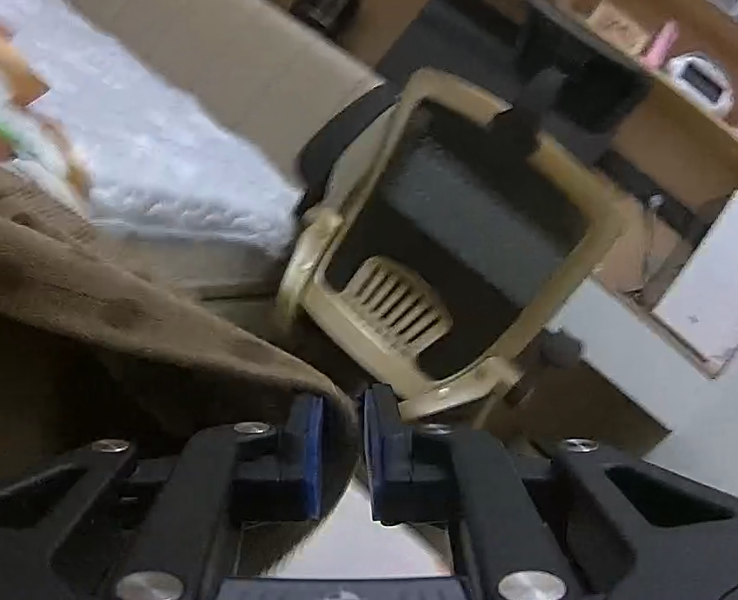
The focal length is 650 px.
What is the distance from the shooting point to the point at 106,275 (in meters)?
0.131

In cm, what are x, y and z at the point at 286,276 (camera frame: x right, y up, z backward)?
(-15.3, 4.2, -120.5)

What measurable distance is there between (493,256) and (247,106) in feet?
2.721

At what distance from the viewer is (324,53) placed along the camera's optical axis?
1589mm

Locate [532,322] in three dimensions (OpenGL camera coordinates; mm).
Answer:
(289, -41, -1131)

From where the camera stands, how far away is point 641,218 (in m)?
1.953

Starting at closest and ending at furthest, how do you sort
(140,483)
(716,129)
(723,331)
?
(140,483) → (723,331) → (716,129)

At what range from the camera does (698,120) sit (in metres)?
1.770

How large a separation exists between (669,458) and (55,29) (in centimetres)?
171.6

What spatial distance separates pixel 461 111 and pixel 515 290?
332mm

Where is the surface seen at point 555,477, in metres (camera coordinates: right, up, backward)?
(0.027, -0.026, -0.089)

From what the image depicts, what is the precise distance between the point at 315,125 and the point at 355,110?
0.396 m

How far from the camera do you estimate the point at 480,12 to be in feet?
6.437

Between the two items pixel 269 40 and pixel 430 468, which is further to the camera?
pixel 269 40

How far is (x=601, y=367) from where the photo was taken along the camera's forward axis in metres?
1.495

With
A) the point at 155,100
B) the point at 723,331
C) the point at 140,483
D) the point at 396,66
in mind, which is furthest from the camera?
the point at 396,66

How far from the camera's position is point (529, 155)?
40.81 inches

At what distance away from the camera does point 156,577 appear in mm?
59

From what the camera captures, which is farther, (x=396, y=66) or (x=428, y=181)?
(x=396, y=66)

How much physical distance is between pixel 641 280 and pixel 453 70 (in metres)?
0.902

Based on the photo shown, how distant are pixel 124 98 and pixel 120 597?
4.007 feet

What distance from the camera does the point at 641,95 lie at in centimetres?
99.7

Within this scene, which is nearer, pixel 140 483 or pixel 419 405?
pixel 140 483
